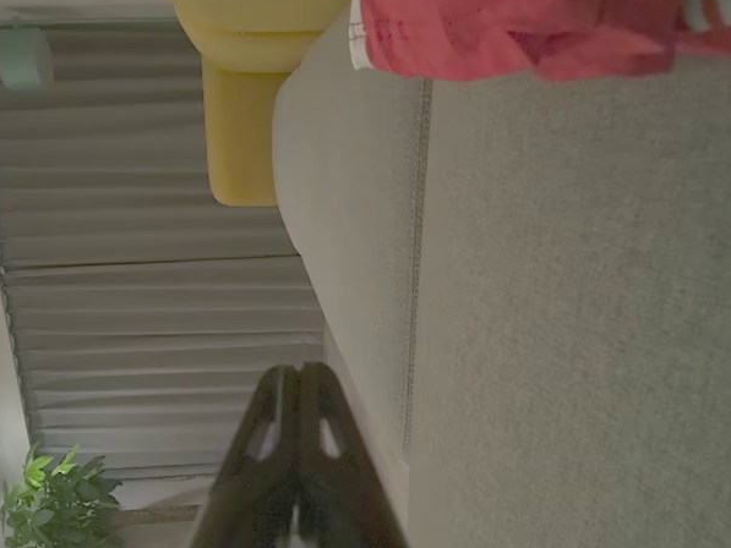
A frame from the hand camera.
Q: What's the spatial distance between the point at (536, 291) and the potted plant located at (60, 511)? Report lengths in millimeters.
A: Looks like 3690 mm.
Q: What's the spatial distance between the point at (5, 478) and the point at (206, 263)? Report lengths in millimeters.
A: Looks like 2078 mm.
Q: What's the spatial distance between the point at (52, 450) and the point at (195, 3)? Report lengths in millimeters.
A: Looks like 3648 mm.
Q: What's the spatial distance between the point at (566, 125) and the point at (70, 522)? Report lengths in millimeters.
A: Looks like 3714 mm.
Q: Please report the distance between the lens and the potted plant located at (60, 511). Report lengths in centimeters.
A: 315.8 cm from the camera.
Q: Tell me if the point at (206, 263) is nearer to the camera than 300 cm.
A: Nope
